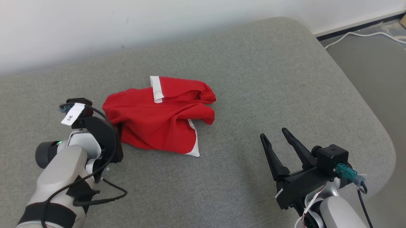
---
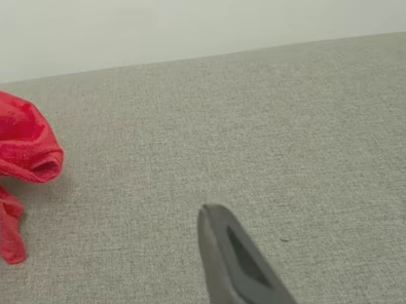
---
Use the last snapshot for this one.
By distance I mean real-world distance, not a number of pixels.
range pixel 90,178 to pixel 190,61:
0.188 metres
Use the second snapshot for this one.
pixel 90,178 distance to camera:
0.302 metres
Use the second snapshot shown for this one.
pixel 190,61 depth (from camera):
0.454 metres
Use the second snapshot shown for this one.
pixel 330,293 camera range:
0.240 metres
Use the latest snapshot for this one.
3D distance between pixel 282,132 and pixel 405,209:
0.090 metres
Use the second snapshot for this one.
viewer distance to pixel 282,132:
0.342 metres
